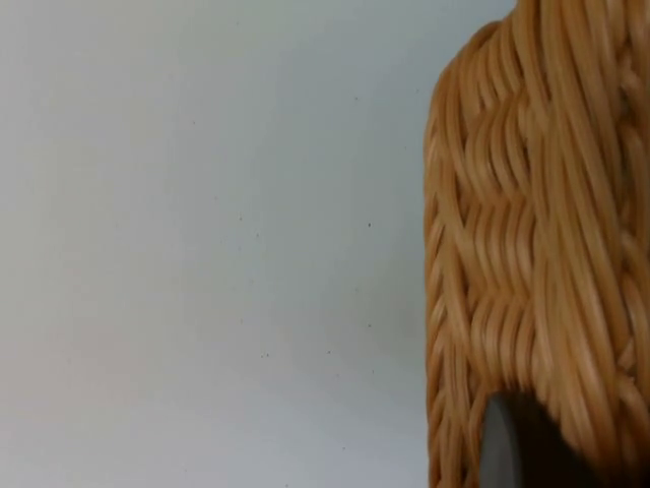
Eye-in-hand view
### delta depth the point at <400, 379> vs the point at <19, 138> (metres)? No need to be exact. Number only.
0.09

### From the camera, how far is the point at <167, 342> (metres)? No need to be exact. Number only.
0.26

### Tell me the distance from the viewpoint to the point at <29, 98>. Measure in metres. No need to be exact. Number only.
0.23

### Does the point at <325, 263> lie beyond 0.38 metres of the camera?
no

